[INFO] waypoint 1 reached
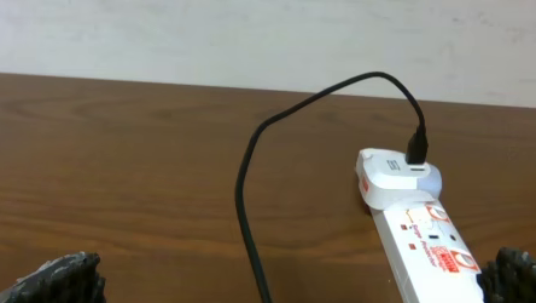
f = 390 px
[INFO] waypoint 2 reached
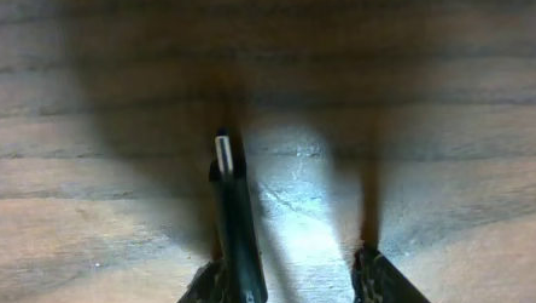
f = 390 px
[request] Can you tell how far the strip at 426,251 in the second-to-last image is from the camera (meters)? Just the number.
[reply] 0.312
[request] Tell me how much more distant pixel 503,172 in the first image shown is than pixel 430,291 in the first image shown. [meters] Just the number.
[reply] 0.175
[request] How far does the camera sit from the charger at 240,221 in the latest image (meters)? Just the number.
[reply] 0.082
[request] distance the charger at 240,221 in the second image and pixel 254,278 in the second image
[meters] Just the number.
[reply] 0.018
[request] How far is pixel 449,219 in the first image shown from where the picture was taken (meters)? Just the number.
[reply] 0.350
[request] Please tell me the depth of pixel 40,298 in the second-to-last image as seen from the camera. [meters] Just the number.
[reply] 0.077
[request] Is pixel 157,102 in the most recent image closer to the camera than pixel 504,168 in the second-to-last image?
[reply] yes
